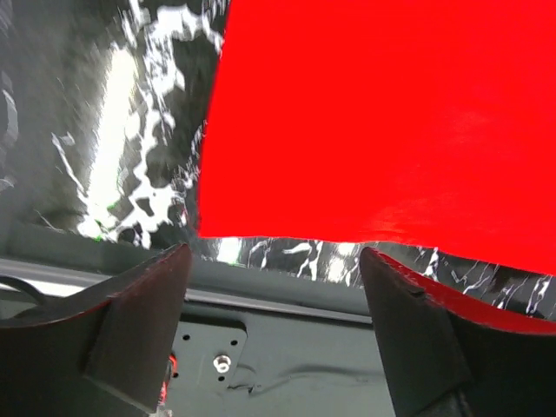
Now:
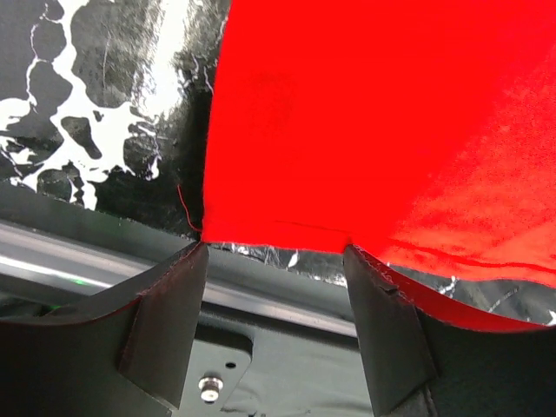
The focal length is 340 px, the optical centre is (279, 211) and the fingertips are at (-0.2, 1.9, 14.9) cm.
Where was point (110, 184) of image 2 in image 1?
[159, 233]
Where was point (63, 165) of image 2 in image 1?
[133, 223]
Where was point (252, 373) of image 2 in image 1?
[248, 350]
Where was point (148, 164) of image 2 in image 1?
[180, 215]
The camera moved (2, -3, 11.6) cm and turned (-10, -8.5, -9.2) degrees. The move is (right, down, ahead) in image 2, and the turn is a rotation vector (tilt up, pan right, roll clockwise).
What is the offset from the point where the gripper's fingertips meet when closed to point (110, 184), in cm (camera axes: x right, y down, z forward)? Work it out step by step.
Same point in image 1: (159, 233)
Lens distortion: small
Without the rotation = (159, 233) rotated by (10, 8.5, 9.2) degrees = (215, 159)
Disparity in x = 215 - 110 = 105 px
Pixels from centre = 215 - 279 = -64 px
Depth = (focal length · move right - pixels from centre · move ahead) / disparity = (340 · 2 - (-64) · 11.6) / 105 = (680 - (-742.4)) / 105 = 1422.4 / 105 = 13.5 cm
Right of the camera = (x - centre x) · depth / focal length = (110 - 279) · 13.5 / 340 = -6.7 cm
Down from the camera = (y - centre y) · depth / focal length = (184 - 211) · 13.5 / 340 = -1.1 cm
Offset = (right, down, depth) - fingertips = (-6.7, -1.1, 13.5) - (-0.2, 1.9, 14.9) = (-6.5, -3.0, -1.4) cm
Would closing now pinch that exact spot? no
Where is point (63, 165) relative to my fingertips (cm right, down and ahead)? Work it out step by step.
Same point in image 1: (133, 223)
Lens distortion: small
Without the rotation = (133, 223) rotated by (10, 8.5, 9.2) degrees = (192, 146)
Disparity in x = 192 - 63 = 129 px
Pixels from centre = 192 - 279 = -87 px
Depth = (focal length · move right - pixels from centre · move ahead) / disparity = (340 · 2 - (-87) · 11.6) / 129 = (680 - (-1009.2)) / 129 = 1689.2 / 129 = 13.1 cm
Right of the camera = (x - centre x) · depth / focal length = (63 - 279) · 13.1 / 340 = -8.3 cm
Down from the camera = (y - centre y) · depth / focal length = (165 - 211) · 13.1 / 340 = -1.8 cm
Offset = (right, down, depth) - fingertips = (-8.3, -1.8, 13.1) - (-0.2, 1.9, 14.9) = (-8.1, -3.7, -1.8) cm
Would closing now pinch that exact spot? no
